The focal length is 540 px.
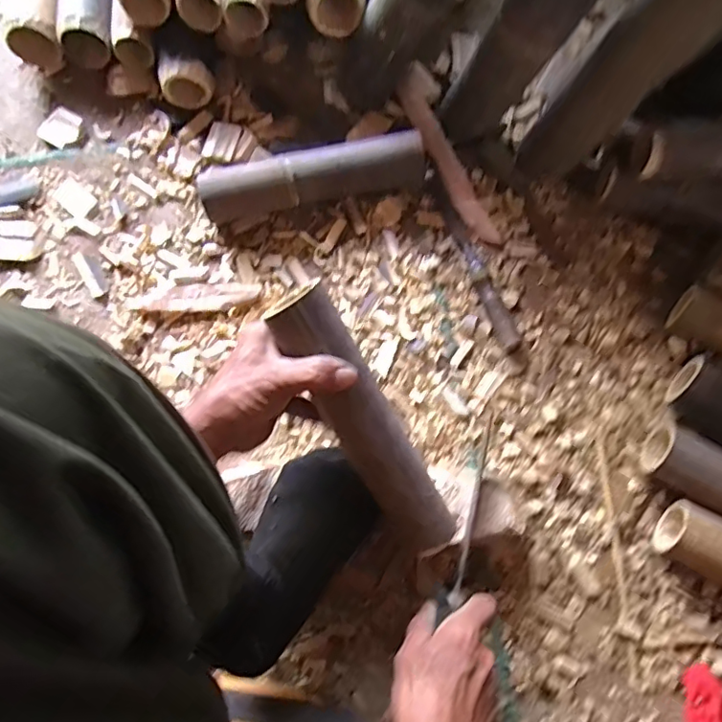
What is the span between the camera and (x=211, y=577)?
26.5 cm

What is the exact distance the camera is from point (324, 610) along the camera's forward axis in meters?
0.556

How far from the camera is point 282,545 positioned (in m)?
0.485

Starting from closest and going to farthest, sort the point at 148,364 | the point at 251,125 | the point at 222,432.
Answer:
1. the point at 222,432
2. the point at 148,364
3. the point at 251,125

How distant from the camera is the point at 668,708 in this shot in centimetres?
53.5

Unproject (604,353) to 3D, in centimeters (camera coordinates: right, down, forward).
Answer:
(28.3, -0.7, 63.6)

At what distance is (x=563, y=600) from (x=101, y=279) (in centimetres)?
63.8

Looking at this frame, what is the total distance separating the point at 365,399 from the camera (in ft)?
1.461

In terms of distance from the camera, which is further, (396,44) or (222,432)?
(396,44)

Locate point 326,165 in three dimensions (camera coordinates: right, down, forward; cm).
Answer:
(-4.0, -22.2, 63.0)

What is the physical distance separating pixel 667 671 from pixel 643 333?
1.189 feet

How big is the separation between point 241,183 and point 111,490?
1.683 feet

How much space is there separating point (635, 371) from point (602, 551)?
20.7 cm

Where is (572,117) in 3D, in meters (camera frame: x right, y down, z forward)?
(0.222, -0.256, 0.588)

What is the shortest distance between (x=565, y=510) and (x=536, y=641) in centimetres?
13.9

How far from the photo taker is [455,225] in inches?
26.46

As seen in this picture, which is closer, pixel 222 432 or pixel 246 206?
pixel 222 432

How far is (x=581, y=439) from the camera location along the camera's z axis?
608mm

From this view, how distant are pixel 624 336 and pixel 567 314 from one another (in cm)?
7.1

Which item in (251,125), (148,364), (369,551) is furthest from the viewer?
(251,125)

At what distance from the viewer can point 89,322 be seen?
64.2 centimetres

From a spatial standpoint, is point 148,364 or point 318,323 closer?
point 318,323

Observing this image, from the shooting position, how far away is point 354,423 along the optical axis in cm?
46.5
